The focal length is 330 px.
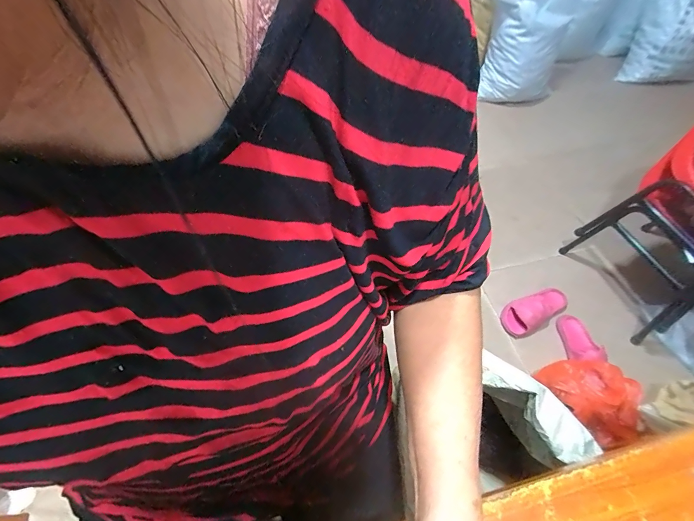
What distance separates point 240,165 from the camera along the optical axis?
0.14m

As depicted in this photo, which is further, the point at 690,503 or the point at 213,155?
the point at 690,503

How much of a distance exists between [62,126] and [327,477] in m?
0.39

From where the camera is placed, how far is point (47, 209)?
5.07 inches

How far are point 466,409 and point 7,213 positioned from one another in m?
0.28

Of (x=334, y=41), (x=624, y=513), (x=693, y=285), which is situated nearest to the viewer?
(x=334, y=41)

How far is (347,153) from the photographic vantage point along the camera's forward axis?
0.15 m

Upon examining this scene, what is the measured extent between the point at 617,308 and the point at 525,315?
1.112ft

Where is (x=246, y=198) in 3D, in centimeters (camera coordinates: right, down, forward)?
(-4.5, -2.8, 14.7)

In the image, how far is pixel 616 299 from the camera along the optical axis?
1078mm

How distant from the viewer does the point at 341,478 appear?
1.222 ft

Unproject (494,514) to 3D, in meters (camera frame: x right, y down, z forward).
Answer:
(0.126, 0.216, 0.283)

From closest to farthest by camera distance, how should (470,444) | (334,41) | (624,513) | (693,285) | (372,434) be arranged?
1. (334,41)
2. (470,444)
3. (624,513)
4. (372,434)
5. (693,285)

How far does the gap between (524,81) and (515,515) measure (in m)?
1.74

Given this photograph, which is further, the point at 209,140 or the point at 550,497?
the point at 550,497

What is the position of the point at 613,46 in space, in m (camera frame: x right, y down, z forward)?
(1.671, -1.343, 2.081)

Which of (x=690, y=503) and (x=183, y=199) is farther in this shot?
(x=690, y=503)

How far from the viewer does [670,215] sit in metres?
0.89

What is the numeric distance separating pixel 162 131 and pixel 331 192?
0.07 m

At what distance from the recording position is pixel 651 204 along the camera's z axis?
35.36 inches

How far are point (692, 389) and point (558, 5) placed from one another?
5.360 feet

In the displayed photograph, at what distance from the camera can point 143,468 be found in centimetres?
21.2

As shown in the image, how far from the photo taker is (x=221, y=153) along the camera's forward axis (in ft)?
0.44
